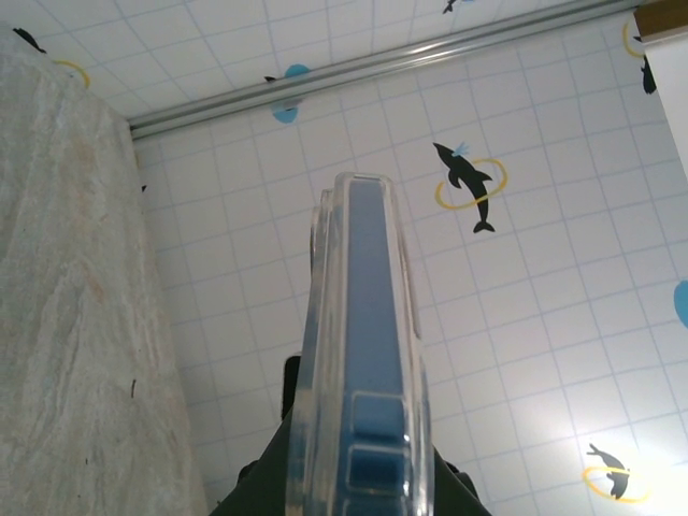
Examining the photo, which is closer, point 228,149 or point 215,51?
point 215,51

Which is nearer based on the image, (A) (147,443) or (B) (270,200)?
(A) (147,443)

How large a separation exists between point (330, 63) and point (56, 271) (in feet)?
1.822

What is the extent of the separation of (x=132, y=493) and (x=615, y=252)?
824 mm

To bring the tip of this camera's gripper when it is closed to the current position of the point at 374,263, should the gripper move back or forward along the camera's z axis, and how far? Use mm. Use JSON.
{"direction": "back", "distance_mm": 30}

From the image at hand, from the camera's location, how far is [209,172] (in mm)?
776

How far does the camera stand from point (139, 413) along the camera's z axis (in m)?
0.532

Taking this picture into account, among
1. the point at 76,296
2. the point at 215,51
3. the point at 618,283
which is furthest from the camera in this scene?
the point at 618,283

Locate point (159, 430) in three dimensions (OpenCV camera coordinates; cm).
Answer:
(-24.9, 23.1, 56.8)

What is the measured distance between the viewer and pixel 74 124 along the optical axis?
553mm

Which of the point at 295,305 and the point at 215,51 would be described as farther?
the point at 295,305

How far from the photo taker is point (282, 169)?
2.535 feet

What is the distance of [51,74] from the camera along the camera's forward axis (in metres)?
0.529

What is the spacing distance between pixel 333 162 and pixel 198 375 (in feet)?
1.482

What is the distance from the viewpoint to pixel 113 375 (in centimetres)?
49.9

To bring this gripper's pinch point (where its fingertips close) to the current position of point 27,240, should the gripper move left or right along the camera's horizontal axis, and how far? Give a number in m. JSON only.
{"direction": "left", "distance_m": 0.316}

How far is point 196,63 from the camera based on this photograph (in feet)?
2.159

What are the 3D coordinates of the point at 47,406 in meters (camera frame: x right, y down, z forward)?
(-0.275, 0.137, 0.388)

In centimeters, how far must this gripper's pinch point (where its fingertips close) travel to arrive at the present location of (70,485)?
43.0

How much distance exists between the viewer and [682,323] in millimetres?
731

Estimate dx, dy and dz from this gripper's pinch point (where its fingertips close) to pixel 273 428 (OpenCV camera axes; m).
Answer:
(-0.122, 0.260, 0.637)

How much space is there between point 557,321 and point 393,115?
0.472 m

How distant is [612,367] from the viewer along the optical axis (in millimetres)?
728

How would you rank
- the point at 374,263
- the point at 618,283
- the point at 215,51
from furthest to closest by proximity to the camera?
the point at 618,283 > the point at 215,51 > the point at 374,263

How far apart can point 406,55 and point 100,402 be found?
715 millimetres

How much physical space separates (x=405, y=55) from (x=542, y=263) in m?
0.447

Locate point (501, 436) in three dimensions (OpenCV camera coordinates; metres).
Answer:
(0.274, 0.305, 0.723)
